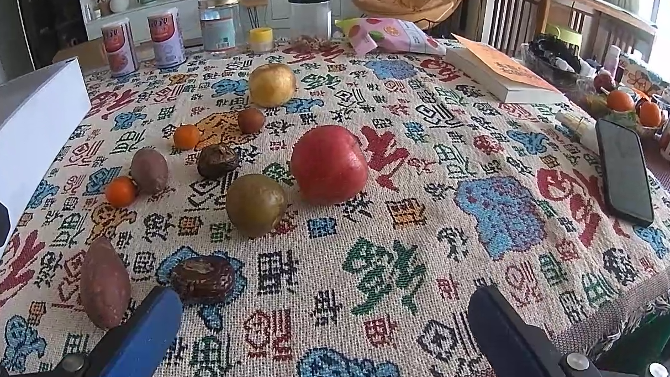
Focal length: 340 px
1. Which way sideways should the dark wrinkled fruit seen at (x=205, y=279) move so that it sits halfway across the photo horizontally?
right
2. The dark wrinkled fruit seen at (x=205, y=279) stays where it is. Does the red apple seen at (x=328, y=162) need to move up or down in the image to get there?
down
3. Is the green-brown round fruit seen at (x=254, y=200) less wide than 1 inch? Yes or no?
No.
4. In the photo, is the red apple seen at (x=328, y=162) further right or further left than the dark wrinkled fruit seen at (x=205, y=279)?
right
5. how far and which way, in camera directions (left/right, up/down, forward/back), is the green-brown round fruit seen at (x=254, y=200) from the red apple seen at (x=328, y=162)? Use inches. No need to be exact.
2 to the left, then 1 down, then 1 back
